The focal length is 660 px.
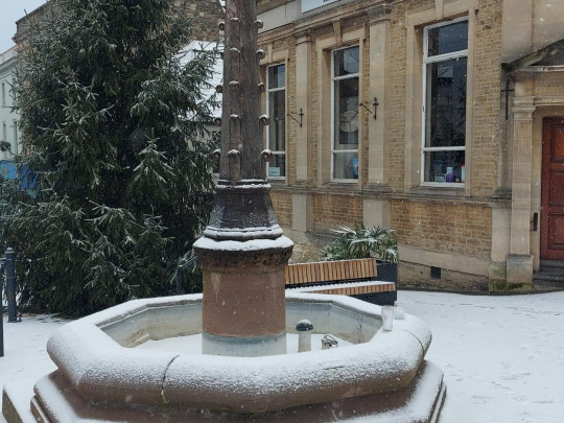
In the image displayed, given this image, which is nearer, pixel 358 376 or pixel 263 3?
pixel 358 376

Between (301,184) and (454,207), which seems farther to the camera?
(301,184)

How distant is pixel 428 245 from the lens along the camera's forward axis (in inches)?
496

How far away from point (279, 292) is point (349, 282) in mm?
3992

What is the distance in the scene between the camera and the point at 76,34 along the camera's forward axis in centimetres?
1048

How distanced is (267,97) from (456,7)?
7.63 metres

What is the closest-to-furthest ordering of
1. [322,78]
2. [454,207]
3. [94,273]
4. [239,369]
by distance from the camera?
[239,369], [94,273], [454,207], [322,78]

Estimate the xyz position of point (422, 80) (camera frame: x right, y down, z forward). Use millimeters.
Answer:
(2758, -2559, 12997)

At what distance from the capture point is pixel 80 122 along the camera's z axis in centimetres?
1007

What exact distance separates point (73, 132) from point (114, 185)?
109 cm

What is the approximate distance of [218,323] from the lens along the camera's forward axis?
17.5 ft

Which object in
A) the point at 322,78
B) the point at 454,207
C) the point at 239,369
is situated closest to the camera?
the point at 239,369

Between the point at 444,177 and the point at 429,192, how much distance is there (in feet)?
1.38

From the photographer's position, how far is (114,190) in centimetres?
1075

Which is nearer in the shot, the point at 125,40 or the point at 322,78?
the point at 125,40

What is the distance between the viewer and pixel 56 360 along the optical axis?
16.4ft

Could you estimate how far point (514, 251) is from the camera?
430 inches

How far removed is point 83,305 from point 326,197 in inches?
278

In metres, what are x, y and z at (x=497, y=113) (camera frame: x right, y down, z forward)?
(3.61, -1.64, 11.06)

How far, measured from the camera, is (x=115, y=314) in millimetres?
5984

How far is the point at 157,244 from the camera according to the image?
10.3 m

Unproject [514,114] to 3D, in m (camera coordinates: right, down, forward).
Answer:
(3.81, -1.59, 10.84)

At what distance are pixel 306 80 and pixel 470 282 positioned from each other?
7.06 metres
